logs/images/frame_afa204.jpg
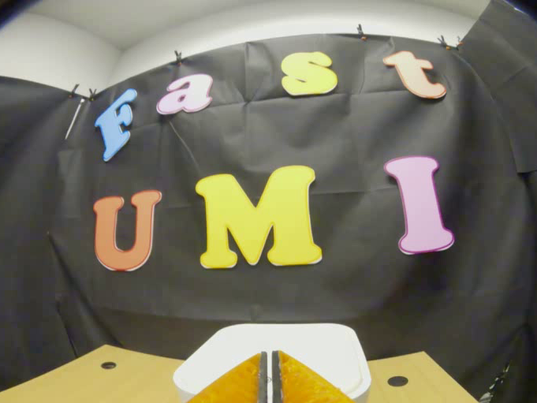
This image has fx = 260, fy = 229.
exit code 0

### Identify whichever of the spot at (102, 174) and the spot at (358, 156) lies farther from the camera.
The spot at (102, 174).

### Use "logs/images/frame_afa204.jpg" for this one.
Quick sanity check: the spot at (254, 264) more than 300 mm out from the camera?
Yes.

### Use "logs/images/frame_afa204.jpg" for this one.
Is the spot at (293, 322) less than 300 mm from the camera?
No.

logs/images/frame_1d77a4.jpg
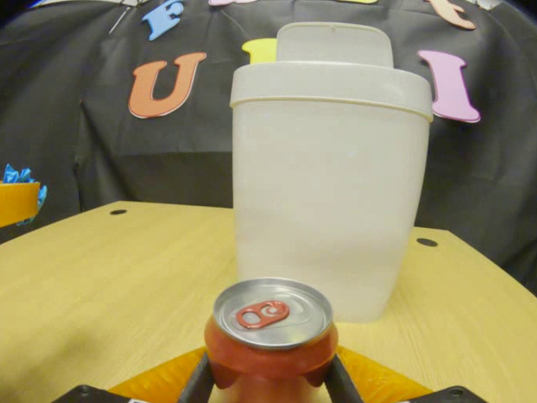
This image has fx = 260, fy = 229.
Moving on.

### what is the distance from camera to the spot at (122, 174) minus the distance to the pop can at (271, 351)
769 mm.

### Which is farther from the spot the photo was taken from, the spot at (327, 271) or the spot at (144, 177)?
The spot at (144, 177).

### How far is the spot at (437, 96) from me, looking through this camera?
551 mm.

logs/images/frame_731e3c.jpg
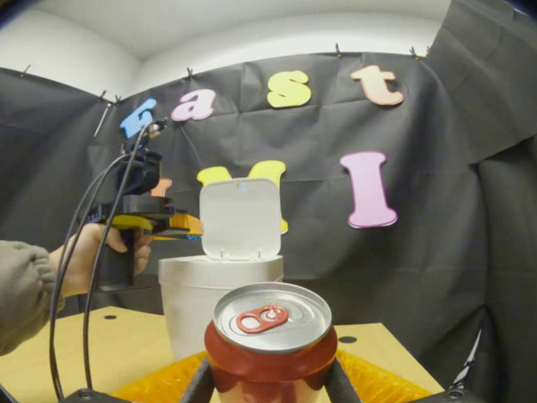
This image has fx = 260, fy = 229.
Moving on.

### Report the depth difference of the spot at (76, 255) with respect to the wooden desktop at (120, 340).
-325 mm.

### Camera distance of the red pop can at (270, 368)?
82 mm.

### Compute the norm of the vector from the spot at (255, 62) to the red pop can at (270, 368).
1403 mm.

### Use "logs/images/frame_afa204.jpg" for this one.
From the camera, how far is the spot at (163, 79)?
919 mm.

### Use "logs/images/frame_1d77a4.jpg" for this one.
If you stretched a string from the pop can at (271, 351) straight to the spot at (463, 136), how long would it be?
796 mm.

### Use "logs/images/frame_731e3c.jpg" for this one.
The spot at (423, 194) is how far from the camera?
754 mm.

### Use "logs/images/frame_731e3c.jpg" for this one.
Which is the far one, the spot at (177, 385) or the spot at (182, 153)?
The spot at (182, 153).

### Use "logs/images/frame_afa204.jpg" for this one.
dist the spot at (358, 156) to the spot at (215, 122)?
481 mm.

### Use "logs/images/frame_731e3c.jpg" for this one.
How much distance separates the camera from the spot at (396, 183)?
784 mm.

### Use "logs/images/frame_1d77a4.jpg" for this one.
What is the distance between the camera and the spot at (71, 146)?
794 mm.

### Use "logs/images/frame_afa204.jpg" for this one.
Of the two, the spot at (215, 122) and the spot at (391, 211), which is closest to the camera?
The spot at (391, 211).

